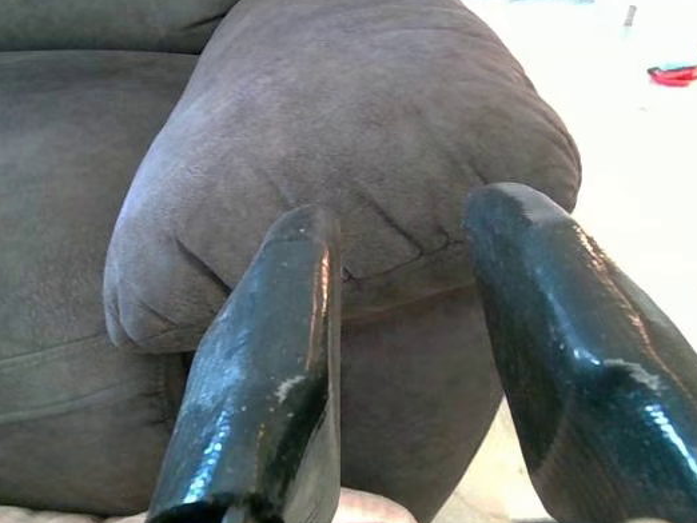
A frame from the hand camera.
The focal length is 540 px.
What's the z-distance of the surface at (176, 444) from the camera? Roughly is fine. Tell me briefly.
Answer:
Roughly 6 centimetres from the viewpoint.
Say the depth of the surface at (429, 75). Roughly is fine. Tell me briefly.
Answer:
Maybe 27 centimetres.
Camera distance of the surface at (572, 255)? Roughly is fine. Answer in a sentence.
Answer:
The camera is 7 centimetres from the surface at (572, 255).
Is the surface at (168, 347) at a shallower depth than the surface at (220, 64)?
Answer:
Yes
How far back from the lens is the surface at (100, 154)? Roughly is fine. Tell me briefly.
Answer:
About 44 centimetres from the camera.
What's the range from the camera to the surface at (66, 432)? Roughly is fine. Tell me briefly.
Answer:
Roughly 35 centimetres.
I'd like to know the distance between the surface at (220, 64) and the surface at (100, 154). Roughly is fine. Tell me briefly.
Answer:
Somewhere around 14 centimetres.
